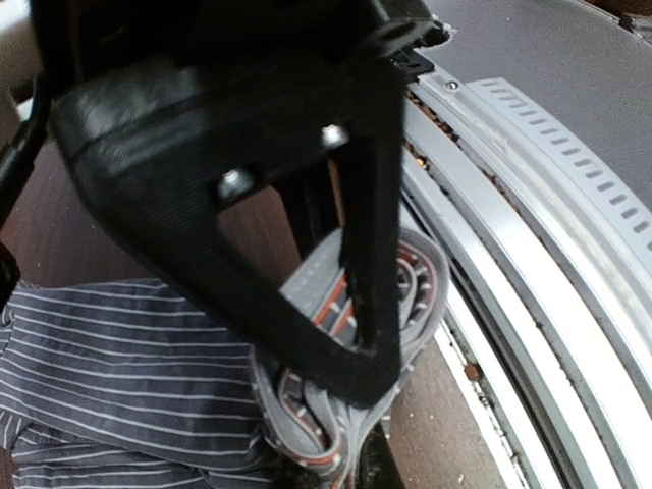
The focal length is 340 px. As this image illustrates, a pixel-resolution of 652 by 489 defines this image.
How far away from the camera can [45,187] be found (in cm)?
25.0

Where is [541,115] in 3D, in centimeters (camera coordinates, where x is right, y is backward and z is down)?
(14.7, -20.1, -9.9)

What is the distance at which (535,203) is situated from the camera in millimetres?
161

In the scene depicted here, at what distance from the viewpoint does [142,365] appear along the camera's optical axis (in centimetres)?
13.0

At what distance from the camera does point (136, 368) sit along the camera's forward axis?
0.422ft

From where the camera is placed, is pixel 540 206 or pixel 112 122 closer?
pixel 112 122

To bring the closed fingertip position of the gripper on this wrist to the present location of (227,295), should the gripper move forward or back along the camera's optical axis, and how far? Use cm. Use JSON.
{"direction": "back", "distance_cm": 4.5}

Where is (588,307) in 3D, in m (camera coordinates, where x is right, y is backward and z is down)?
(0.116, -0.127, 0.024)

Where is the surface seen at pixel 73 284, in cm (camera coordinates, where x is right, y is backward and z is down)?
(-16.6, -17.4, 1.9)

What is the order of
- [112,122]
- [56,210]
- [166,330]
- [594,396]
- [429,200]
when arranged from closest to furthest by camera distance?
[112,122], [594,396], [166,330], [429,200], [56,210]

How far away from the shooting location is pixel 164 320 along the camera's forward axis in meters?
0.147

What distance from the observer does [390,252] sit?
0.075 metres

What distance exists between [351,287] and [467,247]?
0.096m

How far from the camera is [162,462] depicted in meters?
0.103

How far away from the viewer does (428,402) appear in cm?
11.8

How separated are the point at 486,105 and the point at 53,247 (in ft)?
1.102

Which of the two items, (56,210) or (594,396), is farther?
(56,210)

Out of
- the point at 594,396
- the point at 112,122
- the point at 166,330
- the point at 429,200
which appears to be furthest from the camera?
the point at 429,200

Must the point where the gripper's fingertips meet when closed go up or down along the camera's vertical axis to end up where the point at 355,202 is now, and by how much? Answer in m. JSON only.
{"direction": "up", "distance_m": 0.064}

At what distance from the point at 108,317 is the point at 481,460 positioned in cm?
18.3

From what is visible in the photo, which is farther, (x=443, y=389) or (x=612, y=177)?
(x=612, y=177)

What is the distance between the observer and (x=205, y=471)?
9.9 cm

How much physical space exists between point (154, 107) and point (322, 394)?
2.91 inches

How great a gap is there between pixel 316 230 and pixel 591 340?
0.417 ft

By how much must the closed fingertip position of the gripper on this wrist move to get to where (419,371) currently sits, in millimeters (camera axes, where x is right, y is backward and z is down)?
(32, -32, -7)

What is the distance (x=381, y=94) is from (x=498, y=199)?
131mm

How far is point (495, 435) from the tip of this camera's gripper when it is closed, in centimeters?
6.4
